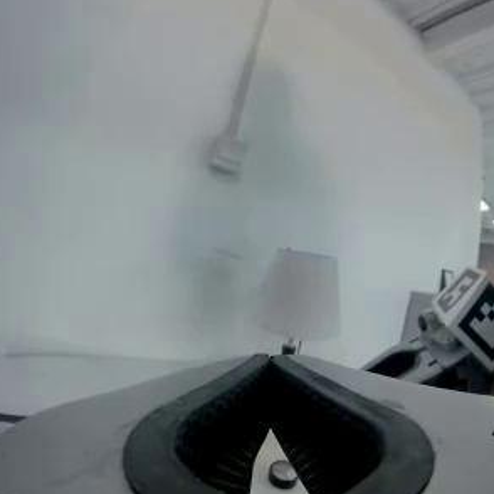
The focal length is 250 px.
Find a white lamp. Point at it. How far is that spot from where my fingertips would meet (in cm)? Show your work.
Where the fingertips would meet: at (280, 348), depth ≈ 11.0 cm
White lamp: at (299, 291), depth ≈ 50.2 cm
Forward = object depth - fingertip depth = 50.2 - 11.0 = 39.2 cm
Right of the fingertips ≈ 6.6 cm
Down from the fingertips ≈ 6.8 cm
Distance = √(forward² + right² + down²) = √(39.2² + 6.6² + 6.8²) = 40.3 cm
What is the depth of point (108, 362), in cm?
52.8
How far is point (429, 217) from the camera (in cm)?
118.8
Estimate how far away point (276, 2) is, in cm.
74.6
